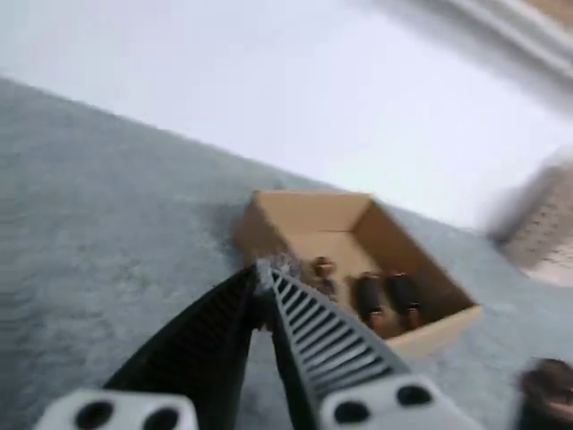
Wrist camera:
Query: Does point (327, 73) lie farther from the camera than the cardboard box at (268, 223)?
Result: yes
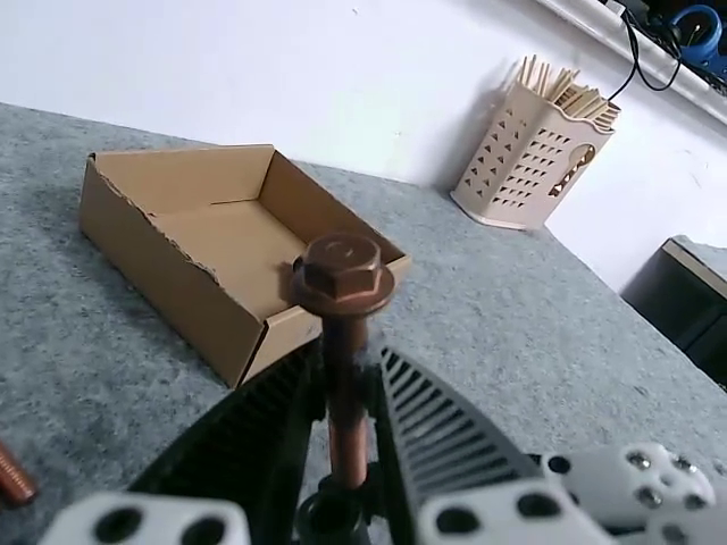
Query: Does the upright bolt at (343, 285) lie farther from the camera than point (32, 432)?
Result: no
